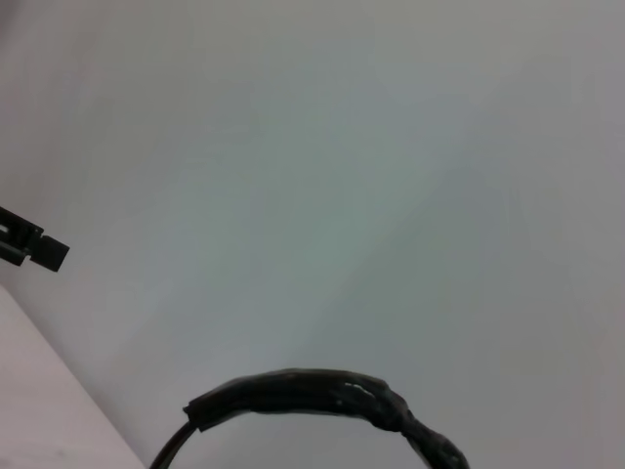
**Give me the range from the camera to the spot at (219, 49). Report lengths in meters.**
about 0.451 meters

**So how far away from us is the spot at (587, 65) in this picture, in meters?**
about 0.328 meters

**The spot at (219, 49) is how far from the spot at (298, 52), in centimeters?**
about 7.1 centimeters

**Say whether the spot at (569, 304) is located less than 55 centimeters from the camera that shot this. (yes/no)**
yes

